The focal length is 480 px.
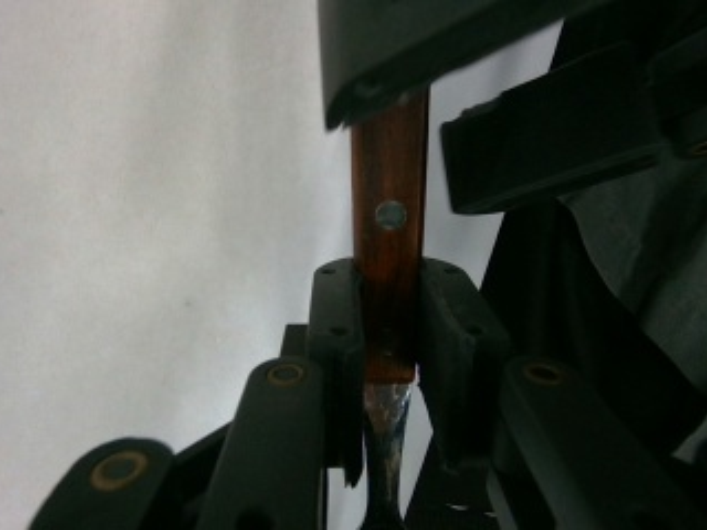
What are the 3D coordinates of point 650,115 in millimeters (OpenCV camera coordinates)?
(55, -28, 89)

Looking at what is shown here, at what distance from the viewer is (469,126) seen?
10.8cm

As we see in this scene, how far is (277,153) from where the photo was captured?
0.467 feet

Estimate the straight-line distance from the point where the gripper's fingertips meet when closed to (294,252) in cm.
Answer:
4.4

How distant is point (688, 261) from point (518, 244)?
7.8 cm

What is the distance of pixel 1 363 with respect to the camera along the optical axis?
13.7cm

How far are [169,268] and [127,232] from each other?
1.5 centimetres

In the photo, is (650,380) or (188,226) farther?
(650,380)

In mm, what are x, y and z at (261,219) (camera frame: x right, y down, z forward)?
(-28, -14, 144)

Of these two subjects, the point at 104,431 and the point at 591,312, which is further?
the point at 591,312

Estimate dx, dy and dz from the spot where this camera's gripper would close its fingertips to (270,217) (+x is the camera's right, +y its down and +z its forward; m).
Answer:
(-0.033, -0.022, 0.031)

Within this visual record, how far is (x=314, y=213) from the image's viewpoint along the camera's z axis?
146 mm

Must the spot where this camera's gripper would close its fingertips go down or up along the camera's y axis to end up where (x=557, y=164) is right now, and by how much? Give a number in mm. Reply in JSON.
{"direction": "up", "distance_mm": 28}

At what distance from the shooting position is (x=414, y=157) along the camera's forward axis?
0.080m

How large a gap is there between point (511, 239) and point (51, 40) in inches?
7.13

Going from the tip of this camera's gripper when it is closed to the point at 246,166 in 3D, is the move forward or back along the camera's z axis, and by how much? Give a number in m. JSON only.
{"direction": "forward", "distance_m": 0.028}

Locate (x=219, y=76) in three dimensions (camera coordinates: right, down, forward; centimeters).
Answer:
(-3.8, -5.4, 13.7)

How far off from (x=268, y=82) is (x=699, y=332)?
212 millimetres

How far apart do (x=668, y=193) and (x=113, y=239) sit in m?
0.236

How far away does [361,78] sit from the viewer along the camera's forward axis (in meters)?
0.058

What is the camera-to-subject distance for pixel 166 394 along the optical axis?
0.146 m

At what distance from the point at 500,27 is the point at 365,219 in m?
0.038

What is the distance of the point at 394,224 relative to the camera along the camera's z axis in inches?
3.30

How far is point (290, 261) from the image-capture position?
5.80 inches

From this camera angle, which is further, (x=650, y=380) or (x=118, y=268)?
(x=650, y=380)
